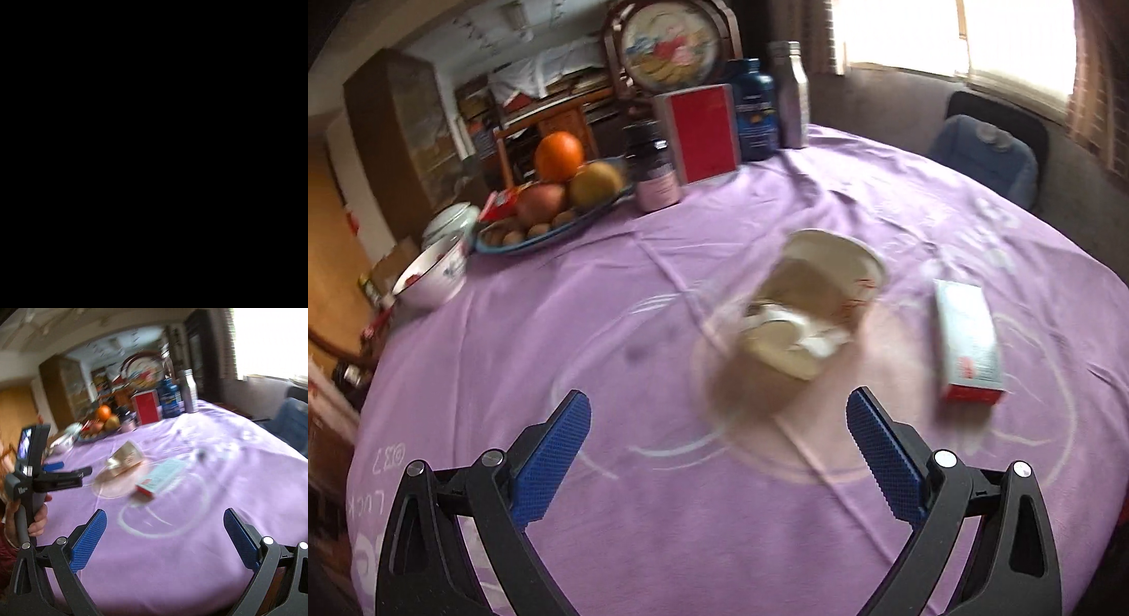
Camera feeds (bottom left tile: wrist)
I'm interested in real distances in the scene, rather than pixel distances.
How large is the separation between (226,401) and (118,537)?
6.277ft

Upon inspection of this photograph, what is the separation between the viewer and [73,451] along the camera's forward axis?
1.981 ft

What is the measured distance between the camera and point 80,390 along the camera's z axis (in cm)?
270.1

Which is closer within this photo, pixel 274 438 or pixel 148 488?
pixel 148 488

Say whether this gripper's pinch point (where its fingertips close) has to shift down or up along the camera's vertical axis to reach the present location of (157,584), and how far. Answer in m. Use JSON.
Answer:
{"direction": "down", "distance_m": 0.091}

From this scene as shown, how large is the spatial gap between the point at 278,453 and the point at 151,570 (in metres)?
0.336

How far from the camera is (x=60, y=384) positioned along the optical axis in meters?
1.828

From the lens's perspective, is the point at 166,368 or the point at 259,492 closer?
the point at 259,492

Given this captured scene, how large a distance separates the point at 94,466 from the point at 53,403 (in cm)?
246.0

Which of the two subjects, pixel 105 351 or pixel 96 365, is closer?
pixel 105 351

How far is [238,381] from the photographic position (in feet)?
3.969

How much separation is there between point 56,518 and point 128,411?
46.4 centimetres

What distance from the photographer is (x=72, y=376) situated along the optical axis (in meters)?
2.192

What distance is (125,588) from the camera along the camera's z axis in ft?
0.391

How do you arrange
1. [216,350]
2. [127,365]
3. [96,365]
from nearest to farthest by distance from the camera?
[127,365]
[216,350]
[96,365]

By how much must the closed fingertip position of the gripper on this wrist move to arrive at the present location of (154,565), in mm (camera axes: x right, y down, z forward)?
(-13, 79, 16)

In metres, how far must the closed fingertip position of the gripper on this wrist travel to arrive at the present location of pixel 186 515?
0.089

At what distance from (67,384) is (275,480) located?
2.922 m

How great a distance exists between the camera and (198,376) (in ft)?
5.782

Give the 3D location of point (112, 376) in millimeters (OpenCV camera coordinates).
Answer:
(-1519, -3017, 4379)

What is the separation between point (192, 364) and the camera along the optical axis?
5.891 ft

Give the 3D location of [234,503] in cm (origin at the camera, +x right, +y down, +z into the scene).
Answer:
(12.1, 6.1, 19.0)

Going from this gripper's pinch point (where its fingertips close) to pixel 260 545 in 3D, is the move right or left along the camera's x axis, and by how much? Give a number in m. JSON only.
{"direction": "right", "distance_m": 0.048}

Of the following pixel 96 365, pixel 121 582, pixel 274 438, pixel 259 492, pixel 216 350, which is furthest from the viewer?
pixel 96 365

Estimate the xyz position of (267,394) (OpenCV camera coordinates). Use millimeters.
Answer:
(969, -613, 875)

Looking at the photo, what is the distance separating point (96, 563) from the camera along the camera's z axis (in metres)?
0.155

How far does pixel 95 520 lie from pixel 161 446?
330 mm
